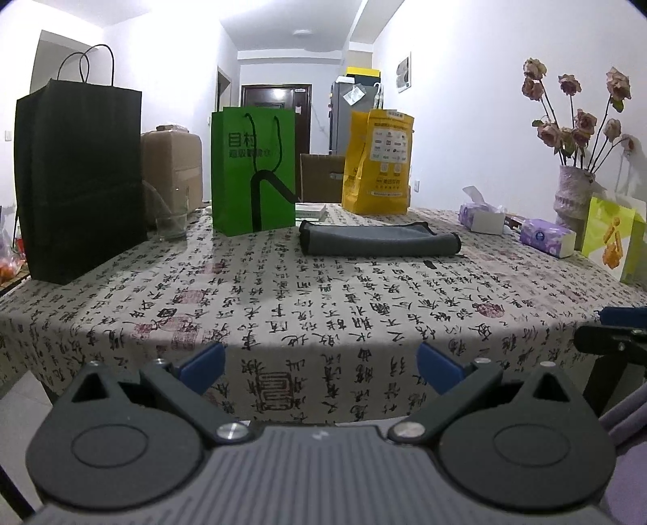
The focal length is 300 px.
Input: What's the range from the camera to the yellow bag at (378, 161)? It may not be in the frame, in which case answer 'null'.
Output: It's roughly 0.784 m from the lens.
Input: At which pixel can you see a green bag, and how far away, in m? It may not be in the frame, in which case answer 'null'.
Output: (253, 170), 0.589 m
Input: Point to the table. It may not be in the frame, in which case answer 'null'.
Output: (324, 307)
